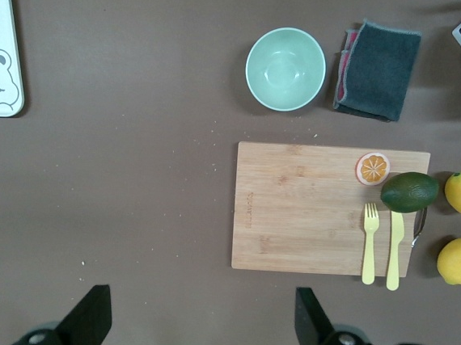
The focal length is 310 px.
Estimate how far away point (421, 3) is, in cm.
49.0
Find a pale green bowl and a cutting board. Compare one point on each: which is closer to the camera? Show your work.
Pale green bowl: at (286, 60), depth ≈ 49.9 cm
Cutting board: at (301, 197), depth ≈ 55.2 cm
Depths: 49.9 < 55.2
Answer: pale green bowl
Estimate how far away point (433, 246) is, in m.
0.58
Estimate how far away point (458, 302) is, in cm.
60.2
